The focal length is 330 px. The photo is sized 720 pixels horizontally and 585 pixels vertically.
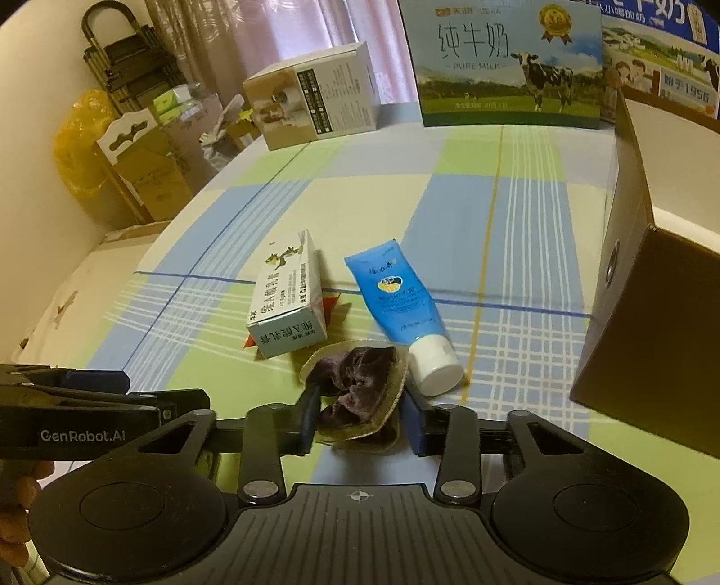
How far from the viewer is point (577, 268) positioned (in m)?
0.218

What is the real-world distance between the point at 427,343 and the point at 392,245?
0.118 m

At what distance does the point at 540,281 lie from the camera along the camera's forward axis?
0.720ft

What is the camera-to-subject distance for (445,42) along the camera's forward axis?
0.321 m

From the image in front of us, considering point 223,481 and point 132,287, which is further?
point 132,287

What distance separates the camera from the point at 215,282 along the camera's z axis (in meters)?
0.309

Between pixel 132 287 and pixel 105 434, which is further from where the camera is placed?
pixel 132 287

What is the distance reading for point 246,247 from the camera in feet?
1.092

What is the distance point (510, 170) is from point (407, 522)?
0.365 meters

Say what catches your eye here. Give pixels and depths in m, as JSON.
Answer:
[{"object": "white medicine box", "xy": [289, 298], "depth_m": 0.189}, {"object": "brown open box", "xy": [630, 293], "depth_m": 0.094}, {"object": "white cap", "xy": [436, 366], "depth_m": 0.170}, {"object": "brown scrunchie", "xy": [356, 372], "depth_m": 0.161}]

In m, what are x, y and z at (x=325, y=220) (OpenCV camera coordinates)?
(-0.034, -0.092, 0.327)

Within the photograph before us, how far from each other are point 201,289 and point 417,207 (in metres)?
0.225

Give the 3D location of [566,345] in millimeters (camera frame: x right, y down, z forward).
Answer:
(130, 21, 184)

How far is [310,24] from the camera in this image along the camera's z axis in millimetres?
1034

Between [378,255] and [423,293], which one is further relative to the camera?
[378,255]

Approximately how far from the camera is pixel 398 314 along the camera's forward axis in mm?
212

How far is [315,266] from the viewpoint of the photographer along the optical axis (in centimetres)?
24.4

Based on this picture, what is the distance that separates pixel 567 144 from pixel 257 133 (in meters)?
0.895
